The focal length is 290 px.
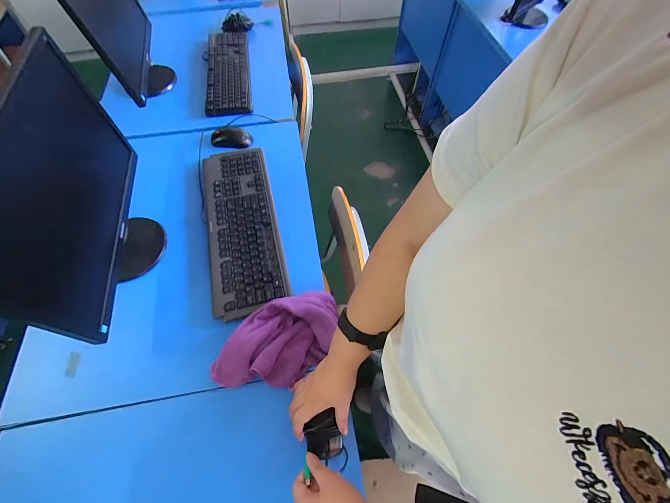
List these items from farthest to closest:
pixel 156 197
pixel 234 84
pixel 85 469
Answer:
1. pixel 234 84
2. pixel 156 197
3. pixel 85 469

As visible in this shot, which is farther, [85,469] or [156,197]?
[156,197]

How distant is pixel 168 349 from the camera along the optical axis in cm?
56.9

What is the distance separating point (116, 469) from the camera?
0.489m

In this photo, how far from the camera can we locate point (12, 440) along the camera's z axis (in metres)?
0.493

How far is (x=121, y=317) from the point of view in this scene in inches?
23.63

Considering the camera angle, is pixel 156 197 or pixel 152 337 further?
pixel 156 197

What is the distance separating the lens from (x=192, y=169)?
79.3 cm

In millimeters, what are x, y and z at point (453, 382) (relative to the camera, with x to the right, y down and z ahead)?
(87, 96, 215)

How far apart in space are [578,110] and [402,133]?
6.533ft

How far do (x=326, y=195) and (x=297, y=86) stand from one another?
0.638 metres

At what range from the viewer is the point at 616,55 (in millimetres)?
158

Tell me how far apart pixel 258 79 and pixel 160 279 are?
1.116 metres

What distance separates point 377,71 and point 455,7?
2.960 ft

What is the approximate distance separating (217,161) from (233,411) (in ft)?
1.928

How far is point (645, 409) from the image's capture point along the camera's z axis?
5.50 inches

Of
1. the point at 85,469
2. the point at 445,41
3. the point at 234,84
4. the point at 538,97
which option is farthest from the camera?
the point at 445,41

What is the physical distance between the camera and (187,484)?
1.633ft

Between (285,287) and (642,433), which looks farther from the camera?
(285,287)

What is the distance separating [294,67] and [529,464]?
1.367 metres

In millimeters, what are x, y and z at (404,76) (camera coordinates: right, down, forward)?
(548, -1373, 2292)

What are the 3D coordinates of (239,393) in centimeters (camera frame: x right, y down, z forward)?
(-17.5, 26.0, 53.3)

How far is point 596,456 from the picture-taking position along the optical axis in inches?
5.82
